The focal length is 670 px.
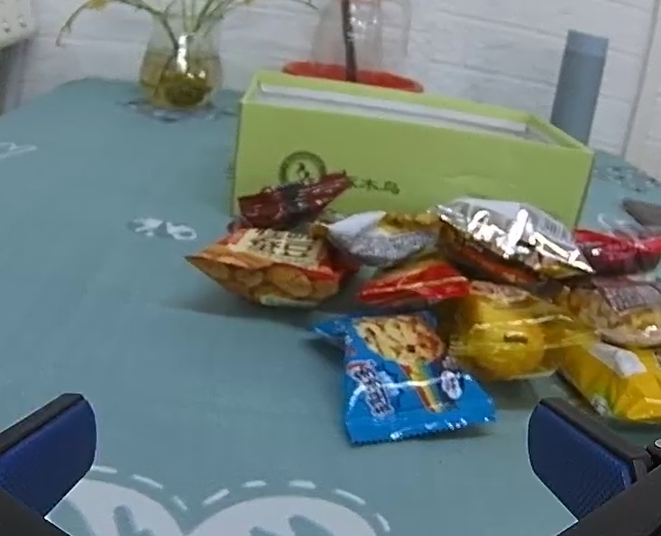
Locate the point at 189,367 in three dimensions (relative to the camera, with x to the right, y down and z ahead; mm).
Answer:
(-70, 50, 330)

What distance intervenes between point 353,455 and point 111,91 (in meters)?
0.749

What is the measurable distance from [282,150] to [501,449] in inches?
11.22

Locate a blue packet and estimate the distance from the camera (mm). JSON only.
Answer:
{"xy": [408, 375], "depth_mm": 312}

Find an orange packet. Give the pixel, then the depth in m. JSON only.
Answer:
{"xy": [271, 265], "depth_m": 0.366}

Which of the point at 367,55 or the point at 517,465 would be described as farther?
the point at 367,55

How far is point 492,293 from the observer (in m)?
0.346

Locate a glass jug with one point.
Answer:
[357,25]

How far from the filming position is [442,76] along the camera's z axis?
98.0 cm

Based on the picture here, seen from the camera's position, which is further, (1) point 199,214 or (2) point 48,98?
(2) point 48,98

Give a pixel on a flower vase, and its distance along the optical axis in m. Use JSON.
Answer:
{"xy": [181, 69], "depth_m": 0.824}

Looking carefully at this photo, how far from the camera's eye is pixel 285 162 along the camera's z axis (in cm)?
50.1

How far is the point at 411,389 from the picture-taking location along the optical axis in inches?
12.13

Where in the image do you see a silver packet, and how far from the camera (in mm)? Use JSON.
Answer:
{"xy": [511, 238], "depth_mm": 373}

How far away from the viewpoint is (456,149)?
0.504 m

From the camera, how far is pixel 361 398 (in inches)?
11.93

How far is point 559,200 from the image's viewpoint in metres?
0.526

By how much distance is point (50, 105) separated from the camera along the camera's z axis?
77.4 centimetres

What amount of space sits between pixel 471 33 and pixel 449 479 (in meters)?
0.823

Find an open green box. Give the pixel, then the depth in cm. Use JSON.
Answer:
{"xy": [408, 159], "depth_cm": 50.6}

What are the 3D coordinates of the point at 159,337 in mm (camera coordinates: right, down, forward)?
(-91, 37, 351)

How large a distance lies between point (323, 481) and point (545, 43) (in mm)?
883

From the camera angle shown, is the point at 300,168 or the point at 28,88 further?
the point at 28,88
